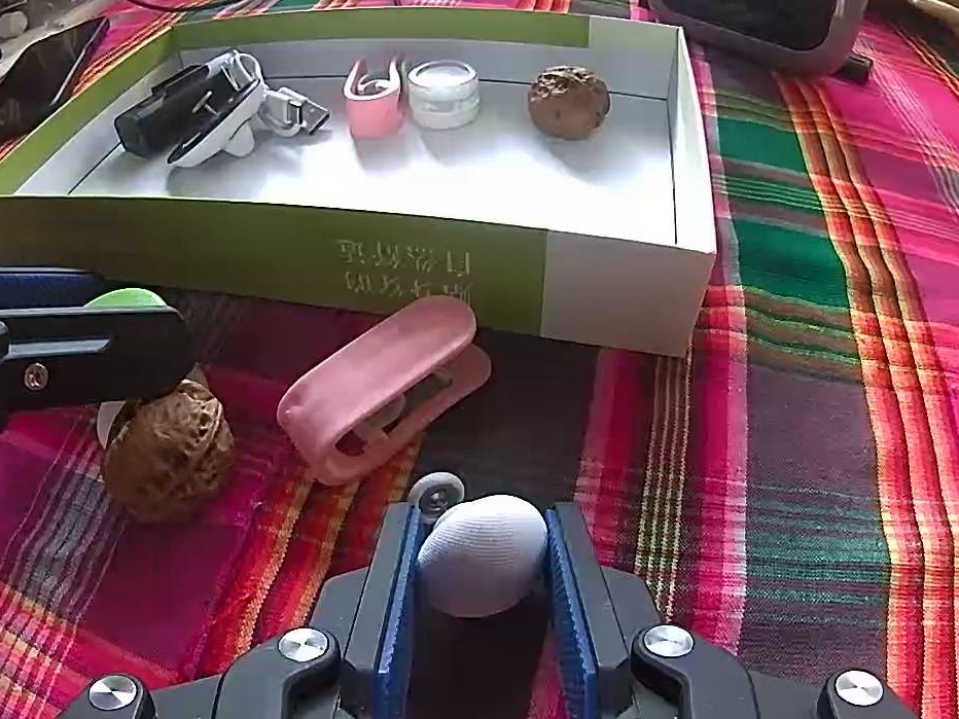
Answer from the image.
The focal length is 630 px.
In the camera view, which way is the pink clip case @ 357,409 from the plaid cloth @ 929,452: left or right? left
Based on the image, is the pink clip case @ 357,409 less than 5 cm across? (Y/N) Y
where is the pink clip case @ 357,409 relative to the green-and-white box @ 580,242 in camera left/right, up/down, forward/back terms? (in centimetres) 4.6 cm left; 3.5 cm down; 0.9 cm back
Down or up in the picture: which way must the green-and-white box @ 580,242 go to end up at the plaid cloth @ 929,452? down
